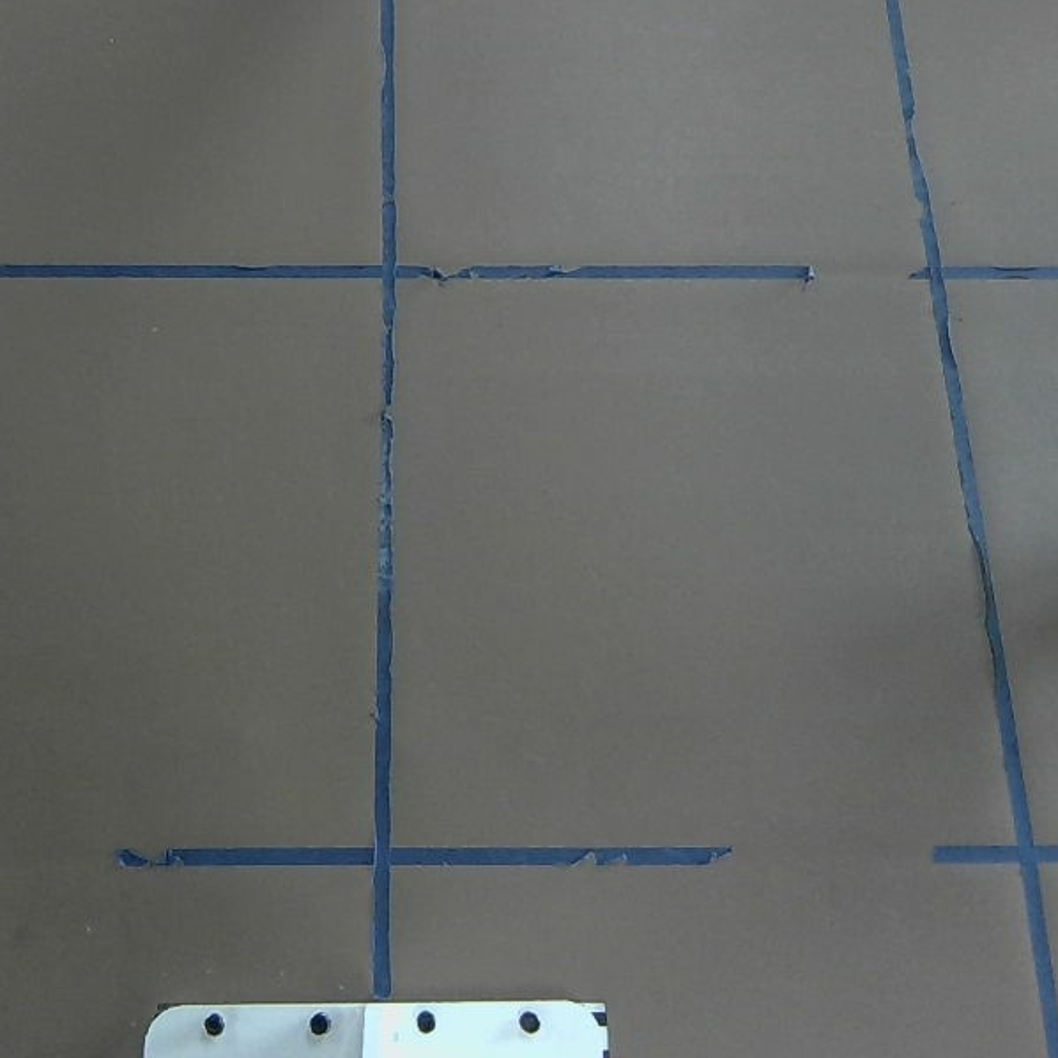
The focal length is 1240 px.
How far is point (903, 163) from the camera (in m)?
0.935
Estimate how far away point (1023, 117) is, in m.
0.946
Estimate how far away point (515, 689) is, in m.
0.792
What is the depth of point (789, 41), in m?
0.976
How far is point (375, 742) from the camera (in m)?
0.781
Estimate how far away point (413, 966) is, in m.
0.736
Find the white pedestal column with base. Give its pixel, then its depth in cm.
(283, 1028), 71.0 cm
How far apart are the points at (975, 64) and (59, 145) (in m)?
0.713
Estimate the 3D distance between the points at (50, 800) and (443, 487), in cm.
32.0
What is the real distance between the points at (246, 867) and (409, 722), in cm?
13.2
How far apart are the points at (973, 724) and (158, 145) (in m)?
0.698
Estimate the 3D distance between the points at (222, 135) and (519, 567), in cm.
39.8
